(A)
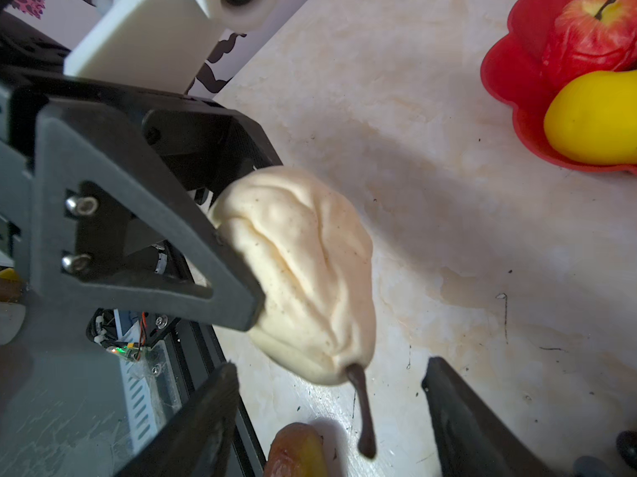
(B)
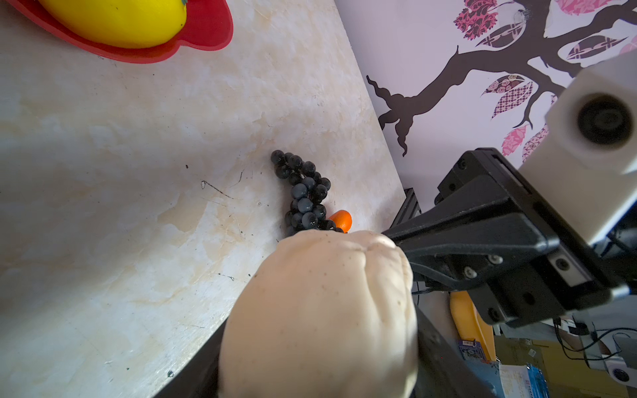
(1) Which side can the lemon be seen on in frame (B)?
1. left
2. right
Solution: 1
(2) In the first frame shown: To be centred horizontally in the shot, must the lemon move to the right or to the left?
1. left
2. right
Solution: 1
